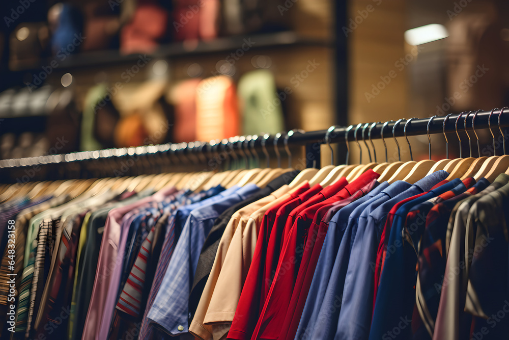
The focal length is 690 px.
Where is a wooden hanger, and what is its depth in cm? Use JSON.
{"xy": [462, 162], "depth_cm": 164.6}
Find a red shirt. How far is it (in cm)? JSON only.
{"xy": [279, 241], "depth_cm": 164.3}
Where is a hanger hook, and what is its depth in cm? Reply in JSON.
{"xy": [490, 130], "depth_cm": 170.2}
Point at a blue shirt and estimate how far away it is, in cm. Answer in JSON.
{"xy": [188, 263], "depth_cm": 173.6}
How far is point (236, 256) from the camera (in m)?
1.655
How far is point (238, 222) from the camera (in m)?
1.694
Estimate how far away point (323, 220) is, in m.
1.561
